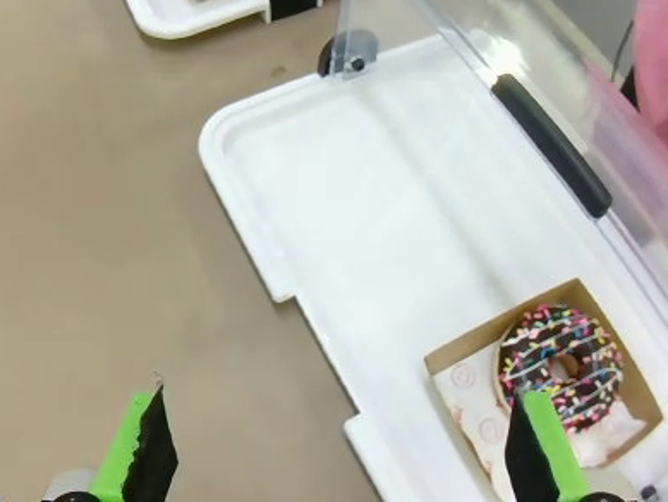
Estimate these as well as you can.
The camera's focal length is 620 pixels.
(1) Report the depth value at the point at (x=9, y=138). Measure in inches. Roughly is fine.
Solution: Roughly 21 inches.
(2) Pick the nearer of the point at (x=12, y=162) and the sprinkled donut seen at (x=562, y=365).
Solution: The sprinkled donut seen at (x=562, y=365).
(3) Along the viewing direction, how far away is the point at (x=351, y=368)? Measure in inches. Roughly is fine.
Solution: Roughly 17 inches.
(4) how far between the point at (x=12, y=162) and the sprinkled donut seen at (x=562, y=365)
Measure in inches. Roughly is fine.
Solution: Roughly 19 inches.
